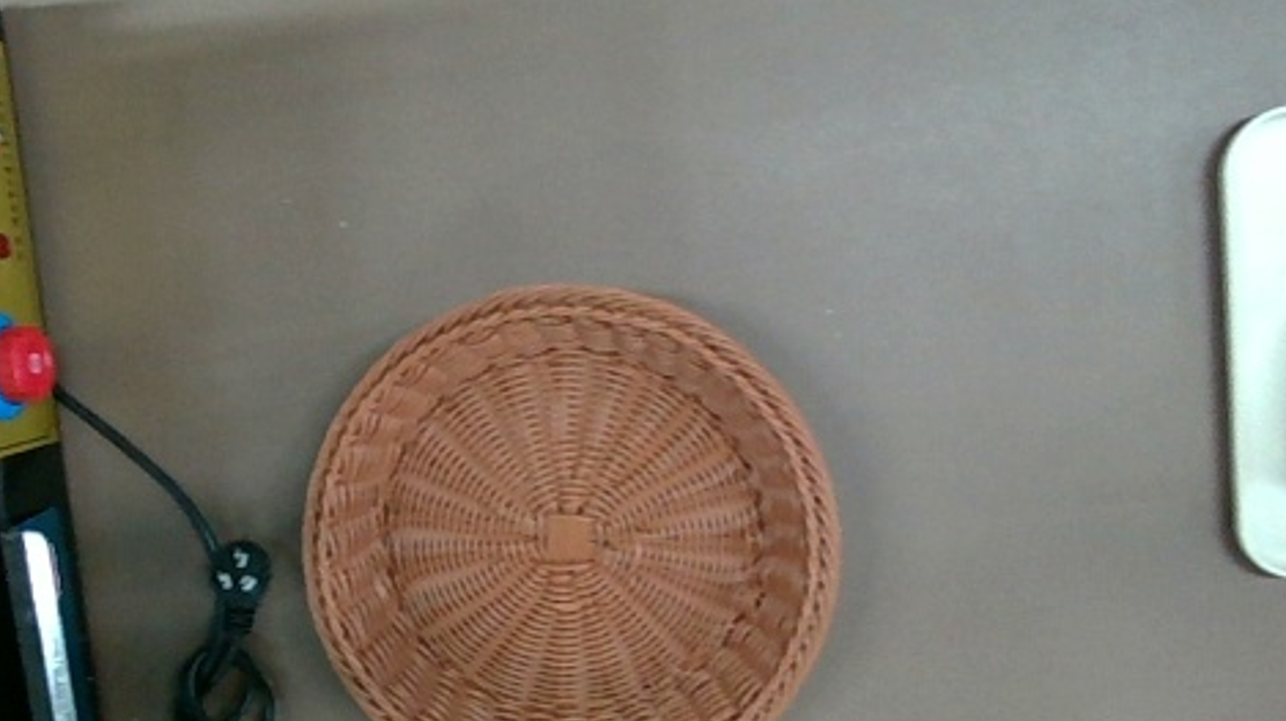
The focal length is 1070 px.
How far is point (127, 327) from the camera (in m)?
0.632
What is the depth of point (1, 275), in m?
0.582
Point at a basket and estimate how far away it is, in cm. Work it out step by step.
Position in the image: (574, 524)
Edges: (305, 545), (837, 545)
Apparent size = 837 − 305 = 532 px
True size ≈ 28.9 cm
Distance from the camera = focal length × true size / apparent size = 1070 × 28.9 / 532 = 58.1 cm
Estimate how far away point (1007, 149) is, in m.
0.591
